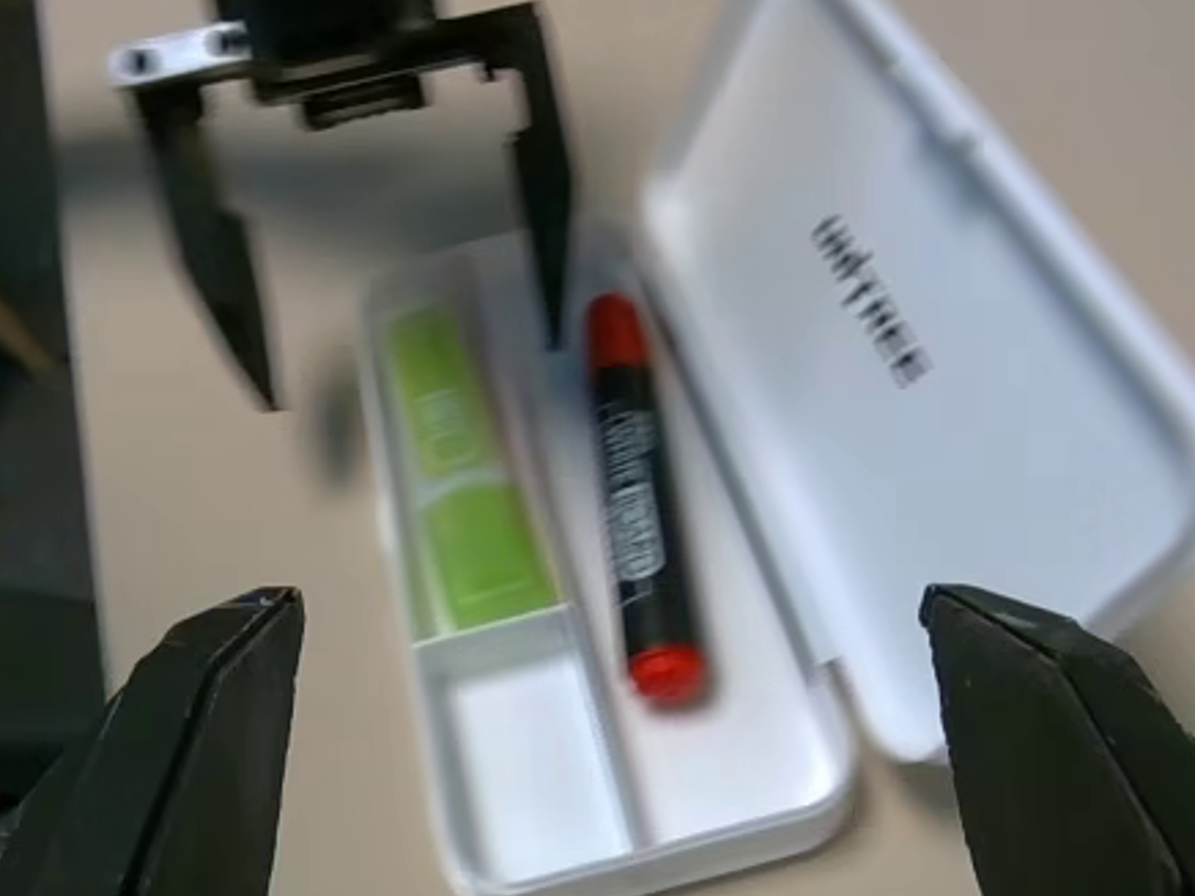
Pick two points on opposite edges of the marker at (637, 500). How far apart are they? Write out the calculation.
Actual size ≈ 1.6 cm
Opposite edges: (603, 507), (673, 494)
Apparent size = √((673 - 603)² + (507 - 494)²) = 71 px
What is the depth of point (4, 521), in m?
1.301
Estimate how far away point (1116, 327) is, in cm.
15.7
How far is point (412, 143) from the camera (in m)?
0.381
